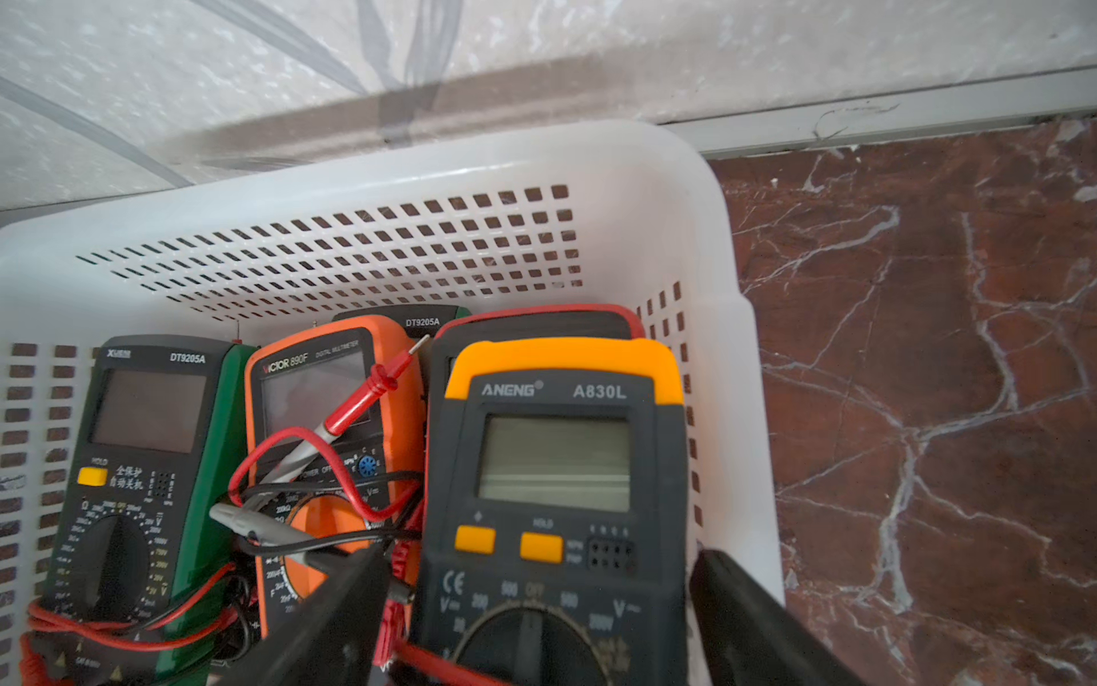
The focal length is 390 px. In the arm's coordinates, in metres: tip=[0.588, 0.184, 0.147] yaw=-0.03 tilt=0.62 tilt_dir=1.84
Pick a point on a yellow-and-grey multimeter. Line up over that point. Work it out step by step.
Yellow-and-grey multimeter: at (557, 462)
Where the gripper would land: (537, 565)
Gap right in the picture ≈ 0.004 m
Gap up in the picture ≈ 0.022 m
Picture right, in the arm's axes = (cos(yaw), sin(yaw)) = (cos(-0.03), sin(-0.03)) = (1.000, -0.030)
Picture up, in the arm's axes = (-sin(yaw), cos(yaw)) = (0.030, 1.000)
Move = gap right × picture right + gap up × picture up = 0.004 × (1.000, -0.030) + 0.022 × (0.030, 1.000) = (0.005, 0.022) m
Goal = tip + move = (0.588, 0.184) + (0.005, 0.022) = (0.593, 0.206) m
Distance to move = √(0.005² + 0.022²) = 0.023 m
Lined up before the move (within 0.02 m)? 0.023 ≥ 0.02, so no
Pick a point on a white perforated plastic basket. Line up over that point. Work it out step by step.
White perforated plastic basket: at (415, 179)
Where the gripper would land: (537, 565)
Gap right in the picture ≈ -0.054 m
Gap up in the picture ≈ 0.115 m
Picture right, in the arm's axes = (cos(yaw), sin(yaw)) = (cos(-0.03), sin(-0.03)) = (1.000, -0.030)
Picture up, in the arm's axes = (-sin(yaw), cos(yaw)) = (0.030, 1.000)
Move = gap right × picture right + gap up × picture up = -0.054 × (1.000, -0.030) + 0.115 × (0.030, 1.000) = (-0.051, 0.117) m
Goal = tip + move = (0.588, 0.184) + (-0.051, 0.117) = (0.537, 0.301) m
Distance to move = √((-0.051)² + 0.117²) = 0.128 m
Lined up before the move (within 0.02 m)? 0.128 ≥ 0.02, so no
